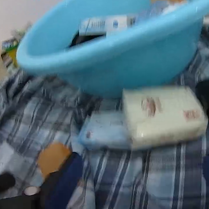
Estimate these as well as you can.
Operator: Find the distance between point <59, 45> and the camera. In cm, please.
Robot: 30.3 cm
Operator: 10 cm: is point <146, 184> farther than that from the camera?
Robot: yes
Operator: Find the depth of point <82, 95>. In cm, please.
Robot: 25.9 cm
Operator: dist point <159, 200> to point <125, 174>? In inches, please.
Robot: 1.7 in
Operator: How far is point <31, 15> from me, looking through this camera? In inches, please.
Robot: 34.1 in
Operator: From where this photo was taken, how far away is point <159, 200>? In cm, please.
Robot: 13.1 cm
